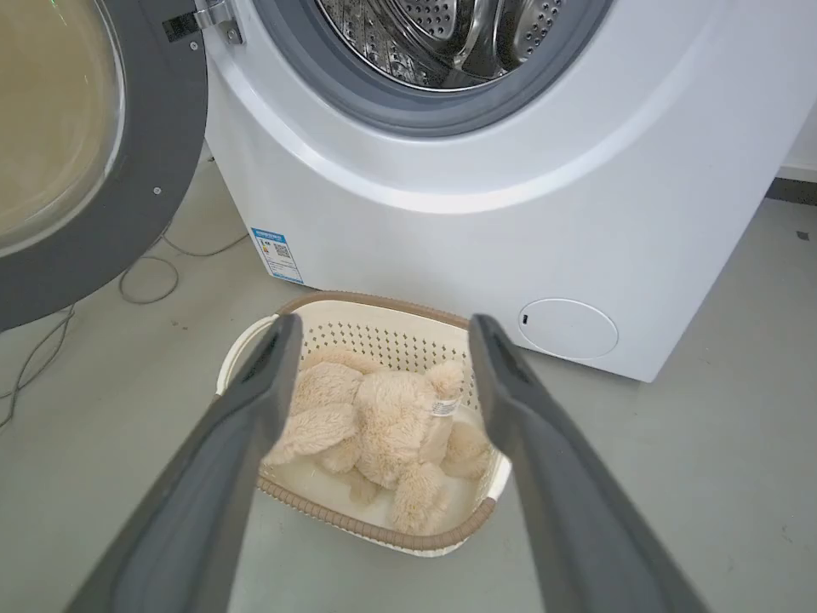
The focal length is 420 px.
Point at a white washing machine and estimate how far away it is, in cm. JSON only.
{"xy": [501, 158], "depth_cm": 41.0}
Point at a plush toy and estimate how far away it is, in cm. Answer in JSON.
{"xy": [365, 424], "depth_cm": 43.7}
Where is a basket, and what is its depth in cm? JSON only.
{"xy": [407, 335], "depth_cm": 51.3}
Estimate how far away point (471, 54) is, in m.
0.702
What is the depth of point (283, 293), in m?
0.761
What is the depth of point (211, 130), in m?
0.549
